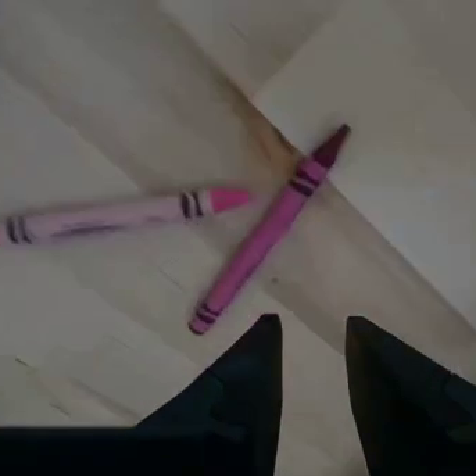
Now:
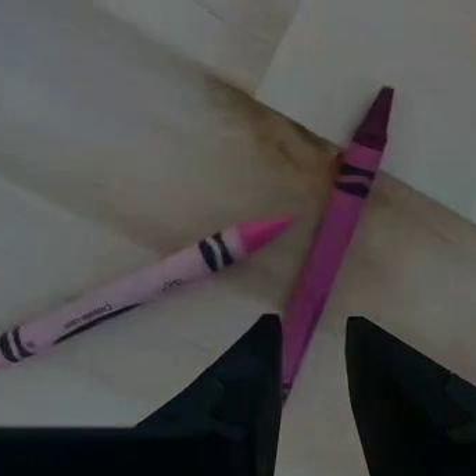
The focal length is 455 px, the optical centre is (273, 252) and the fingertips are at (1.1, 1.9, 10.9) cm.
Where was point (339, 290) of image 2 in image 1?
[272, 256]
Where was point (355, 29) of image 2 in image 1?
[337, 77]
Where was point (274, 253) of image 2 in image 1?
[233, 216]
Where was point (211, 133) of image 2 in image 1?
[210, 118]
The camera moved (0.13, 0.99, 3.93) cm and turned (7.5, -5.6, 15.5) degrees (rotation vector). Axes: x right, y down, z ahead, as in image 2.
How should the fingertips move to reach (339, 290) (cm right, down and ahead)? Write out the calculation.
Match in image 1: (272, 256)
Lens distortion: small
With the camera's turn undone = (272, 256) rotated by (-7.5, 5.6, -15.5) degrees = (326, 310)
Disparity in y = 310 - 290 = 20 px
Pixels from centre = 310 - 252 = 58 px
Depth = (focal length * move down - pixels from centre * move ahead) / disparity = (455 * 0.99 - 58 * 3.93) / 20 = (450.45 - 227.94) / 20 = 222.51 / 20 = 11.1 cm
Right of the camera = (x - centre x) * depth / focal length = (339 - 273) * 11.1 / 455 = 1.6 cm
Down from the camera = (y - centre y) * depth / focal length = (290 - 252) * 11.1 / 455 = 0.9 cm
Offset = (right, down, depth) - fingertips = (1.6, 0.9, 11.1) - (1.1, 1.9, 10.9) = (0.5, -1.0, 0.2) cm
Between the fingers? yes
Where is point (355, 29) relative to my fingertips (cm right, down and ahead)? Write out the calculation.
Match in image 1: (337, 77)
Lens distortion: small
With the camera's turn undone = (337, 77) rotated by (-7.5, 5.6, -15.5) degrees = (339, 124)
Disparity in y = 124 - 29 = 95 px
Pixels from centre = 124 - 252 = -128 px
Depth = (focal length * move down - pixels from centre * move ahead) / disparity = (455 * 0.99 - (-128) * 3.93) / 95 = (450.45 - (-503.04)) / 95 = 953.49 / 95 = 10.0 cm
Right of the camera = (x - centre x) * depth / focal length = (355 - 273) * 10.0 / 455 = 1.8 cm
Down from the camera = (y - centre y) * depth / focal length = (29 - 252) * 10.0 / 455 = -4.9 cm
Offset = (right, down, depth) - fingertips = (1.8, -4.9, 10.0) - (1.1, 1.9, 10.9) = (0.7, -6.8, -0.9) cm
Between the fingers? no
